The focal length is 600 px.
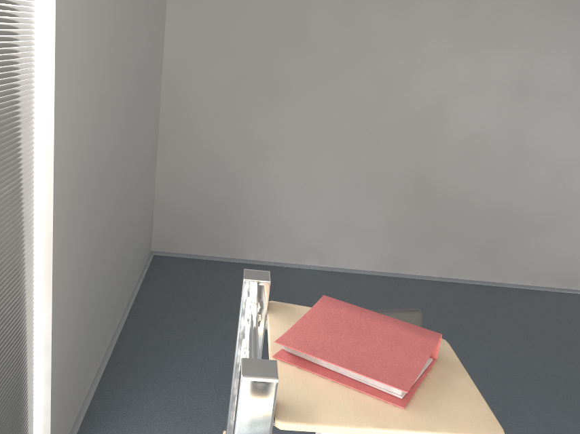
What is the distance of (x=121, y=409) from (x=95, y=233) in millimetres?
1044

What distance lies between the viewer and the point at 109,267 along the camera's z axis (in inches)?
152

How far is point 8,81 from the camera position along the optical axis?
6.82 feet

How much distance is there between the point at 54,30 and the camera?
2310 mm

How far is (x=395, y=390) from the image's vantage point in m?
1.29

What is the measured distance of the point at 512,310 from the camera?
5607 mm

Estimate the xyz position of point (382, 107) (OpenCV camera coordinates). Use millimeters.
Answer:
(854, -1018, 5582)

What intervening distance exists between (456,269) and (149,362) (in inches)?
133

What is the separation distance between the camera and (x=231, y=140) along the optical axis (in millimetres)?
5586

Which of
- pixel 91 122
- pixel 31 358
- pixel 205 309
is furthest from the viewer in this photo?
pixel 205 309

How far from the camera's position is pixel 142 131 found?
460 cm

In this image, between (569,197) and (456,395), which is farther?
(569,197)

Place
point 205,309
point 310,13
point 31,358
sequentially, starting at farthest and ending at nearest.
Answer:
point 310,13 → point 205,309 → point 31,358

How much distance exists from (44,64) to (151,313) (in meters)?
2.70

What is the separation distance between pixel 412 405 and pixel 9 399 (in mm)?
1830

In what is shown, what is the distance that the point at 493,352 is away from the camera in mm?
4762

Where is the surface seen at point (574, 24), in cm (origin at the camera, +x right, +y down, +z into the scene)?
(259, -176, 547)

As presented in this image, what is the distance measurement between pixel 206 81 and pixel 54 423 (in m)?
3.37

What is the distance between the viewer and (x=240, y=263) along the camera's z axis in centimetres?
591

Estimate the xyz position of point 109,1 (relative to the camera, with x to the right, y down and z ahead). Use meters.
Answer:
(-0.93, -1.12, 3.12)

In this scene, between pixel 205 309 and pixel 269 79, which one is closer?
pixel 205 309

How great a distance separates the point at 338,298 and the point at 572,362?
1.96 m

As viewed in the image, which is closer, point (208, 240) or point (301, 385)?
point (301, 385)
